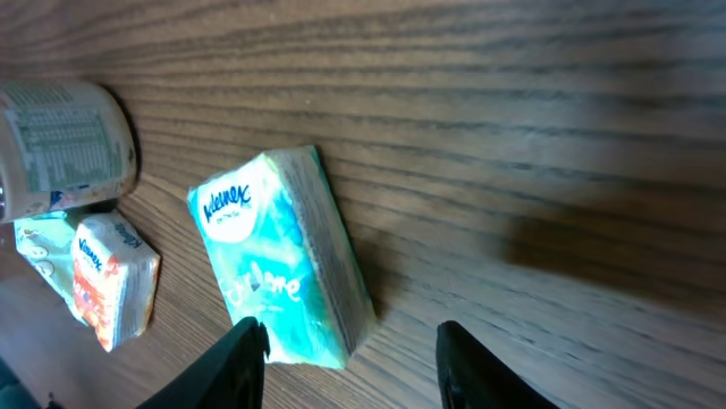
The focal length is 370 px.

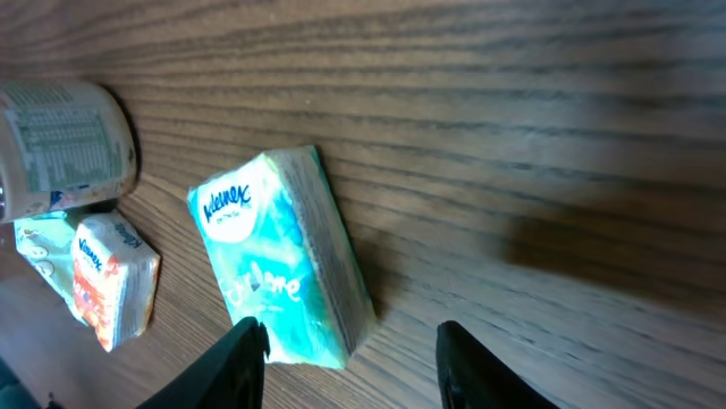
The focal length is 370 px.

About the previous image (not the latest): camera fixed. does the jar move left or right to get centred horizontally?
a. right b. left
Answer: a
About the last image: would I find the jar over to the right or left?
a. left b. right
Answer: a
